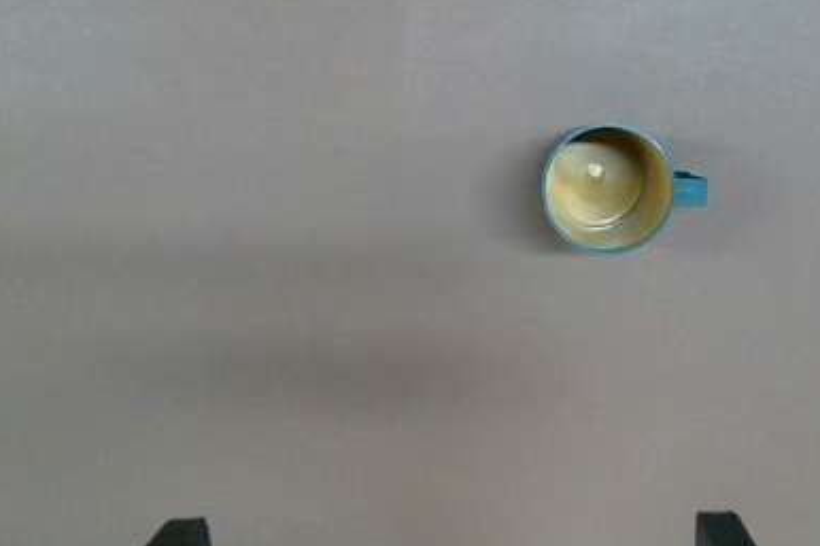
Is the cup closer to the image's right edge than to its left edge?

yes

Moving the cup the least distance sideways to touch a side border, which border, left or right, would it touch?

right

